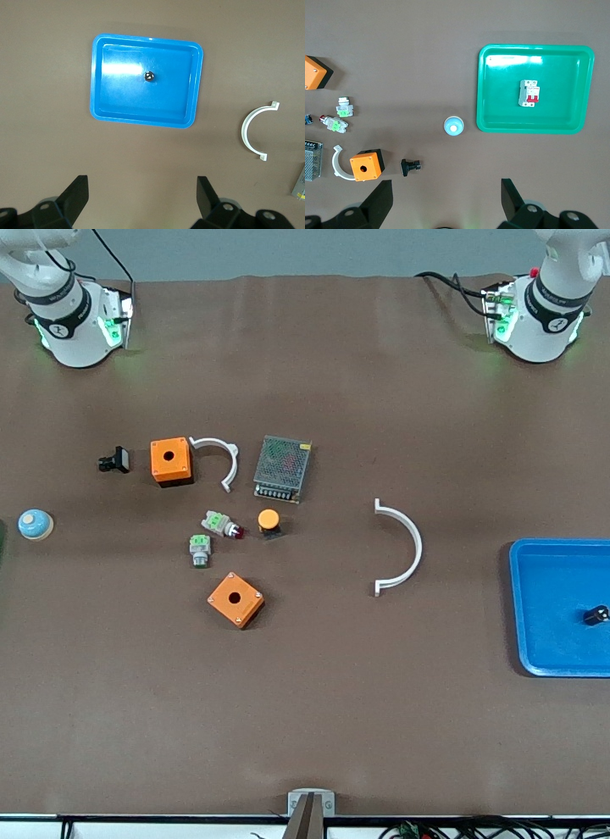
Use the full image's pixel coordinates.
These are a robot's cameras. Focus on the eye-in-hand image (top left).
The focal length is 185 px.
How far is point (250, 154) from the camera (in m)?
0.632
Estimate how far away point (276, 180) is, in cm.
64.7
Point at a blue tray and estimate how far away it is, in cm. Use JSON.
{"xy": [99, 107], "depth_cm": 60.7}
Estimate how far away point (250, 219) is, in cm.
10.1
